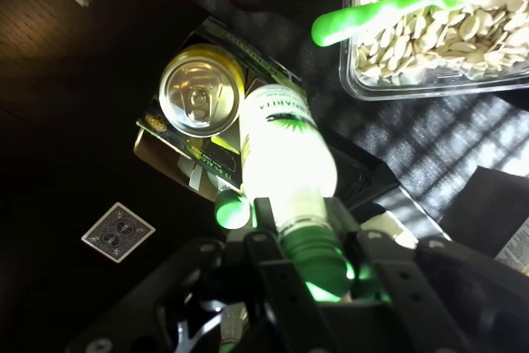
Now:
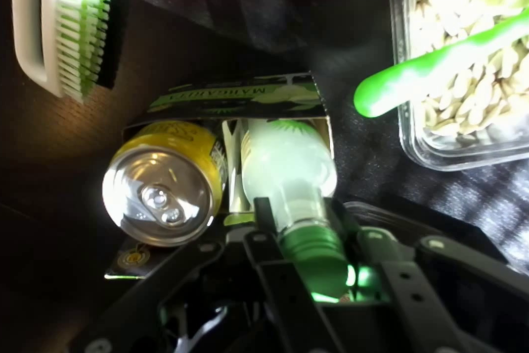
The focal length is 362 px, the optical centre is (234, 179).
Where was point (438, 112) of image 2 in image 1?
[368, 57]
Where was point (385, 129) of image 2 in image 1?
[329, 72]
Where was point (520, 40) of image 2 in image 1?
[429, 11]
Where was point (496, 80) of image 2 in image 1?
[410, 40]
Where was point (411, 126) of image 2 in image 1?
[348, 62]
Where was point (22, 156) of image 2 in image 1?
[8, 53]
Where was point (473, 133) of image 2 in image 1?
[389, 77]
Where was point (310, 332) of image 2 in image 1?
on the gripper
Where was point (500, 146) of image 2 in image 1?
[406, 87]
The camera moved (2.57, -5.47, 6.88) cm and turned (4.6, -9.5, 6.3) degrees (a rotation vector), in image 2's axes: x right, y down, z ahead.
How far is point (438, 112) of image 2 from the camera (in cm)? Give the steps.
Same point in image 1: (368, 57)
Lens distortion: small
Corrected for the turn = (368, 57) rotated by (-4.6, 9.5, -6.3) degrees = (423, 63)
Shift in y = 63 − 112 = -49 px
Pixels from centre = 63 − 179 = -116 px
Depth = (focal length × move down − pixels from centre × move ahead) ÷ shift = (362 × (-5.47) − (-116) × 6.88) ÷ (-49) = (-1980.14 − (-798.08)) ÷ (-49) = -1182.06 ÷ (-49) = 24.1 cm
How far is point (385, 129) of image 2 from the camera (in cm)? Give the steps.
Same point in image 1: (329, 72)
Lens distortion: small
Corrected for the turn = (329, 72) rotated by (-4.6, 9.5, -6.3) degrees = (382, 84)
Shift in y = 84 − 129 = -45 px
Pixels from centre = 84 − 179 = -95 px
Depth = (focal length × move down − pixels from centre × move ahead) ÷ shift = (362 × (-5.47) − (-95) × 6.88) ÷ (-45) = (-1980.14 − (-653.6)) ÷ (-45) = -1326.54 ÷ (-45) = 29.5 cm
